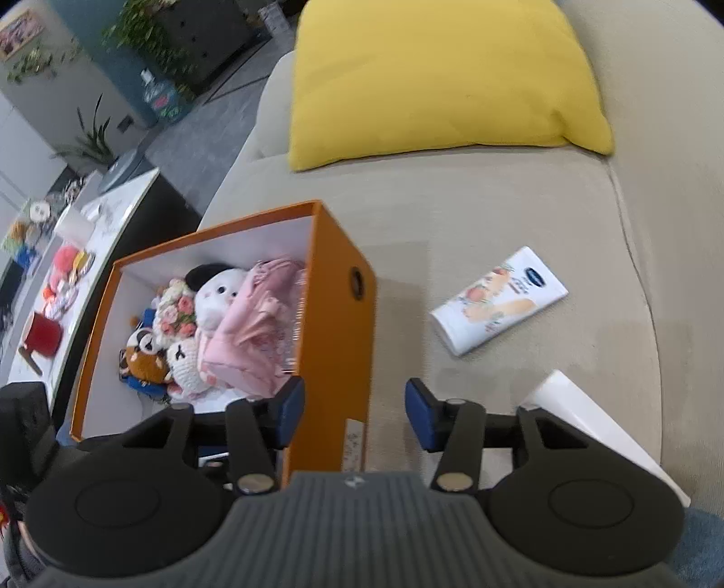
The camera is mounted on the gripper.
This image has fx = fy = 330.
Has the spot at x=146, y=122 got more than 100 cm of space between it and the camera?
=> Yes
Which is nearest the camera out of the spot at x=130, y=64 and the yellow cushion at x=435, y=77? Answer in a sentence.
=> The closer one is the yellow cushion at x=435, y=77.
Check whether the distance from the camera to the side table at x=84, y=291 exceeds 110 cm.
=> No
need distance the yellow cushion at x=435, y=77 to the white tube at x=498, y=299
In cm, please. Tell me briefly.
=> About 23.8 cm apart.
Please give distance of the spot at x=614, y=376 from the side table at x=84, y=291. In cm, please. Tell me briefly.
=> Roughly 88.7 cm.
